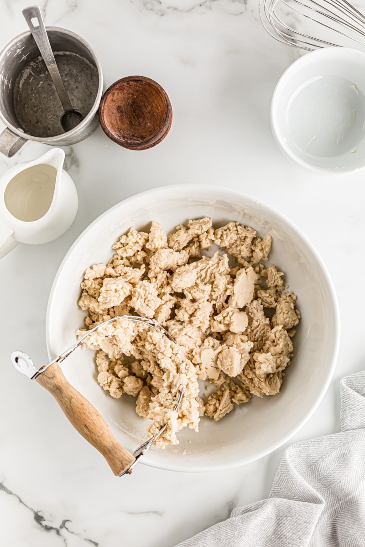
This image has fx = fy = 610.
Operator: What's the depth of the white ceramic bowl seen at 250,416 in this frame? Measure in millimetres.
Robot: That's 565mm.
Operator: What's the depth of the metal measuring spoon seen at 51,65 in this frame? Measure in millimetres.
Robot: That's 526mm.
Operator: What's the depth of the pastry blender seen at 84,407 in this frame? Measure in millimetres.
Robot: That's 485mm.
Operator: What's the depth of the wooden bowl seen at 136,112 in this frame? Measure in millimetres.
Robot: That's 575mm.
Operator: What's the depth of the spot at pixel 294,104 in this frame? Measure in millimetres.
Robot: That's 576mm.
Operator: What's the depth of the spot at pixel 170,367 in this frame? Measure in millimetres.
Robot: That's 534mm.
